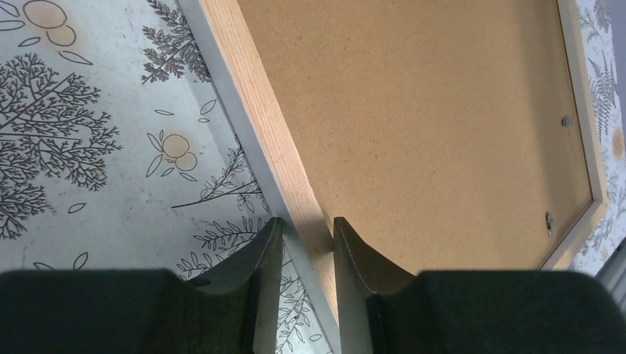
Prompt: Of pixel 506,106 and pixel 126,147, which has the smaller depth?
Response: Pixel 126,147

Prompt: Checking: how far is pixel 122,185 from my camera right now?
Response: About 4.7 inches

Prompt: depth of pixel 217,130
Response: About 5.5 inches

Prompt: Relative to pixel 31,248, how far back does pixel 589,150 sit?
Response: About 9.1 inches

